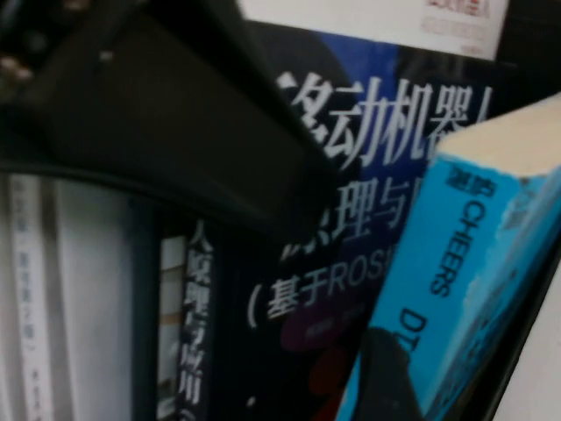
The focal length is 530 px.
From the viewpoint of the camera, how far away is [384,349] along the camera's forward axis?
0.099m

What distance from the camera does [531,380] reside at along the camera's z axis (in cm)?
27.9

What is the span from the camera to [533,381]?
279mm

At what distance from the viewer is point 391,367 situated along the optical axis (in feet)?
0.305

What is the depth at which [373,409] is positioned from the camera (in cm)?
7.9

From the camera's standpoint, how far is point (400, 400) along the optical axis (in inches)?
3.26
